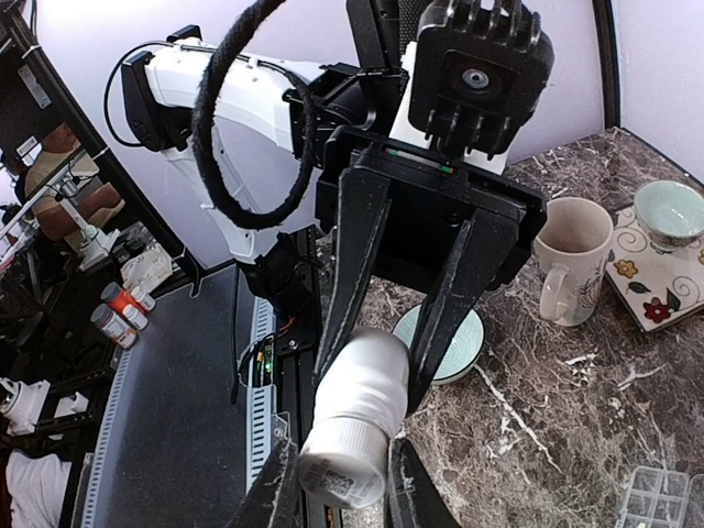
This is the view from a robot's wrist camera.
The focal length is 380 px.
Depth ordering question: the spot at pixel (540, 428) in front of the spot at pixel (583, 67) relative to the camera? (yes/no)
Yes
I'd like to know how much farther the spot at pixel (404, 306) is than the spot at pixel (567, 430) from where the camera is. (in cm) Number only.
21.6
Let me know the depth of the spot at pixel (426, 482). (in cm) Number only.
7.0
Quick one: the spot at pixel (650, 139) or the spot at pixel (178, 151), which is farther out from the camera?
spot at pixel (650, 139)
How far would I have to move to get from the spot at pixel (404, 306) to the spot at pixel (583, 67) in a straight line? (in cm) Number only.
62.8
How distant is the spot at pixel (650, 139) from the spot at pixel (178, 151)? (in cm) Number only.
84.2
